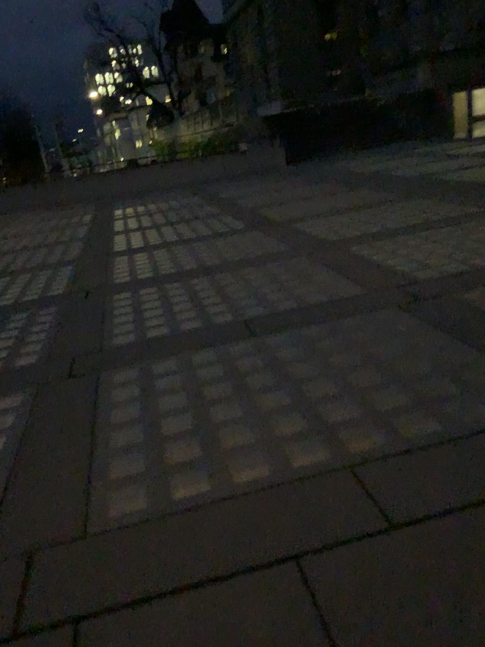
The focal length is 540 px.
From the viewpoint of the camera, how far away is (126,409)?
10.3 feet

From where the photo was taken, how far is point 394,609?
1.62 m

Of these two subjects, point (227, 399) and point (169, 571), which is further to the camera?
point (227, 399)

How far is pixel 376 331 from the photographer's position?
3721 mm

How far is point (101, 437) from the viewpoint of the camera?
2863 mm

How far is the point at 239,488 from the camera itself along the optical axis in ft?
7.46

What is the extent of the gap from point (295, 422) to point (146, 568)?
3.58 feet

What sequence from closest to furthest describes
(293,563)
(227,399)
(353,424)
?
1. (293,563)
2. (353,424)
3. (227,399)

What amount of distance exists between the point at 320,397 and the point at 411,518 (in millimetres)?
1053

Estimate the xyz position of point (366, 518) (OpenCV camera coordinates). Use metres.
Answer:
(0.46, 0.75, 1.99)

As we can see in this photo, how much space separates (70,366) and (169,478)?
5.76 feet

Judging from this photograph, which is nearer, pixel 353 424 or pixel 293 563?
pixel 293 563

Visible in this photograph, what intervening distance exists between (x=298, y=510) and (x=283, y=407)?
0.85 m

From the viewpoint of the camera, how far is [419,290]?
437 centimetres

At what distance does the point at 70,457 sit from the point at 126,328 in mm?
1892

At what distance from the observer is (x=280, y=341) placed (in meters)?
3.80

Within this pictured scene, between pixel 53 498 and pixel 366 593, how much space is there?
1423mm

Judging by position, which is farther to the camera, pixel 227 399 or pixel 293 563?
pixel 227 399

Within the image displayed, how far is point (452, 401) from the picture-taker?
2.68 m

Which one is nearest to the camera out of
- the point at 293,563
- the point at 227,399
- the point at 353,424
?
the point at 293,563

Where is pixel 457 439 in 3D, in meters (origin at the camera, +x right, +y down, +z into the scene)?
(0.95, 0.54, 2.36)

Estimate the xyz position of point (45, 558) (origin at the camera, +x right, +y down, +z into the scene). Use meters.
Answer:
(-0.74, 0.91, 2.02)

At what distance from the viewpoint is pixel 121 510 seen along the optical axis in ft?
7.36
